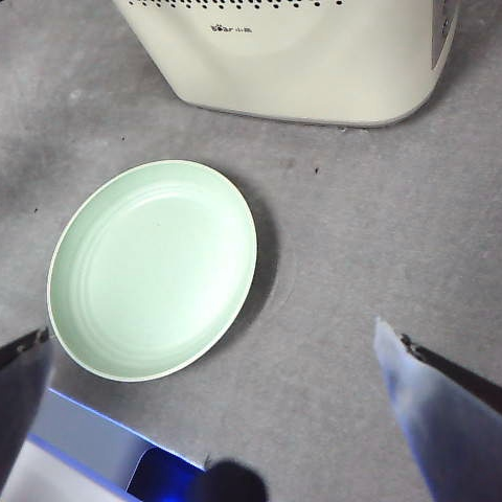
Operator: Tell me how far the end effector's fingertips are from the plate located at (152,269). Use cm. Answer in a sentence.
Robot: The gap between the jaw tips and the plate located at (152,269) is about 29.1 cm.
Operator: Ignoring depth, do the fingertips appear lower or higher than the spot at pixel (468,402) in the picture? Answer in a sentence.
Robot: In the picture, the fingertips appear higher than the spot at pixel (468,402).
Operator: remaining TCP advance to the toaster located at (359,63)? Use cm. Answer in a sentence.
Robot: The fingertips would draw even with the toaster located at (359,63) after a forward move of 22.9 cm.
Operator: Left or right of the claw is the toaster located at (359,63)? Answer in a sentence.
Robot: With the gripper as reference, the toaster located at (359,63) sits to the right.
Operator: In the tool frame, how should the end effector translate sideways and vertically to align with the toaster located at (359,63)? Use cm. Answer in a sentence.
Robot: The alignment correction needed for the toaster located at (359,63) in gripper coordinates is 9.5 cm to the right and 7.4 cm up.
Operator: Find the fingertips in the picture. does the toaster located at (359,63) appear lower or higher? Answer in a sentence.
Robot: In the picture, the toaster located at (359,63) appears higher than the fingertips.
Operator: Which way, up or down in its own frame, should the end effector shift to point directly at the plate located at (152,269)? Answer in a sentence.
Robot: In the tool frame, pointing straight at the plate located at (152,269) requires the gripper to move down.
